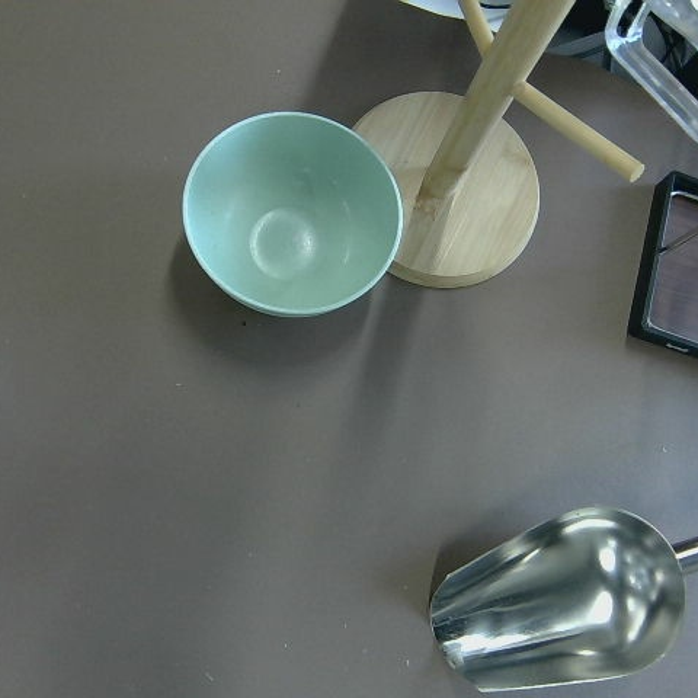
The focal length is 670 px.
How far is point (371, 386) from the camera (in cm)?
44.6
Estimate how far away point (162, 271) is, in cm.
44.7
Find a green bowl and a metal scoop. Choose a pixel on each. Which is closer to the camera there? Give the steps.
Green bowl: pixel (291, 215), depth ≈ 45.9 cm
Metal scoop: pixel (566, 599), depth ≈ 40.2 cm
Depths: 40.2 < 45.9
Closer to the camera: metal scoop
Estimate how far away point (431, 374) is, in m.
0.45
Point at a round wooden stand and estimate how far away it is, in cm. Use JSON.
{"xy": [468, 198], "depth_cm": 47.7}
